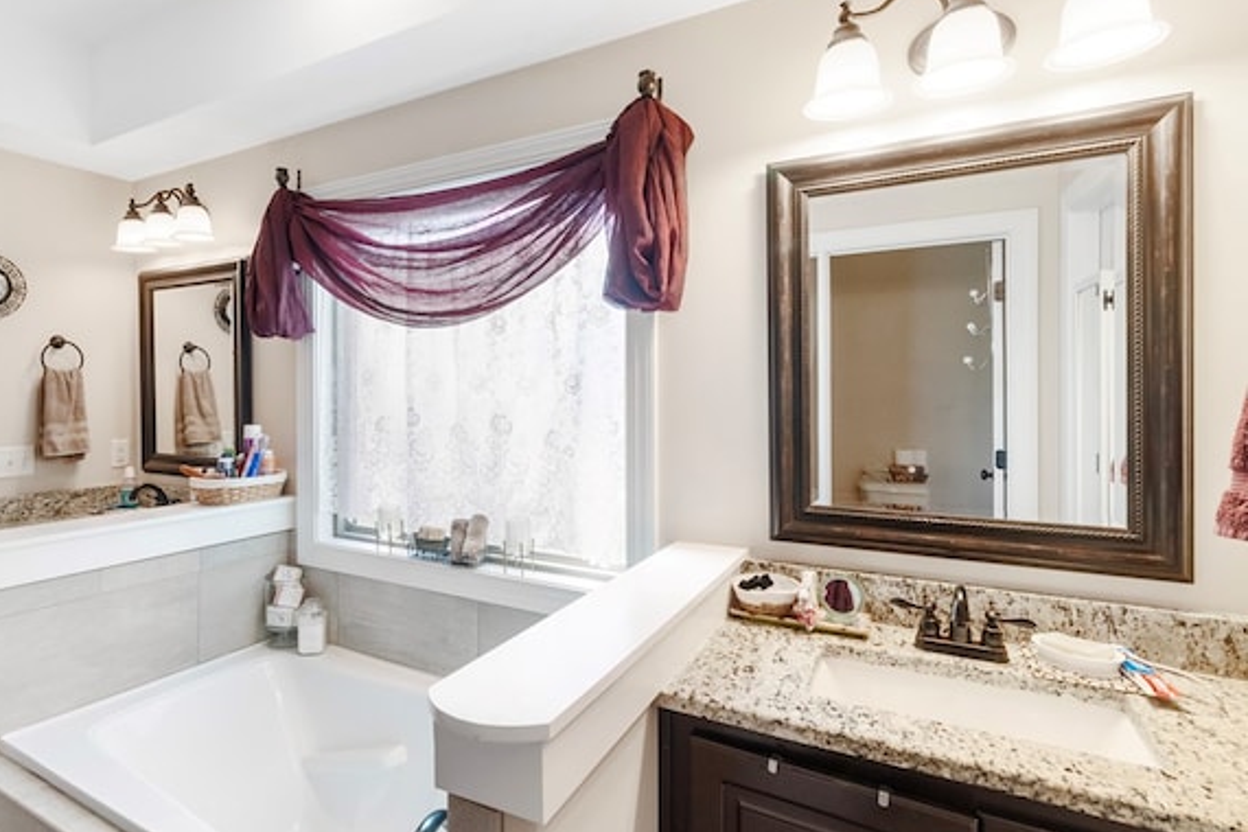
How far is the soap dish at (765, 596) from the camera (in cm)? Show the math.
Opposite edges: (730, 590), (798, 596)
Actual size ≈ 16.1 cm
Size in pixels = √((798 - 730)² + (596 - 590)²) = 68 px
Focal length ≈ 660 px
Depth = focal length · actual size / size in pixels = 660 · 16.1 / 68 = 156.3 cm
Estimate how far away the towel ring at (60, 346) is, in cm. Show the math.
Opposite edges: (39, 352), (84, 353)
Actual size ≈ 19.1 cm
Size in pixels = √((84 - 39)² + (353 - 352)²) = 45 px
Depth = focal length · actual size / size in pixels = 660 · 19.1 / 45 = 280.1 cm
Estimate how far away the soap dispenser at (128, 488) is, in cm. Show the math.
Opposite edges: (127, 464), (127, 508)
Actual size ≈ 19.0 cm
Size in pixels = 508 - 464 = 44 px
Depth = focal length · actual size / size in pixels = 660 · 19.0 / 44 = 285.0 cm
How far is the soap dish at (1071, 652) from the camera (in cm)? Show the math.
Opposite edges: (1030, 645), (1121, 665)
Actual size ≈ 17.8 cm
Size in pixels = √((1121 - 1030)² + (665 - 645)²) = 93 px
Depth = focal length · actual size / size in pixels = 660 · 17.8 / 93 = 126.3 cm
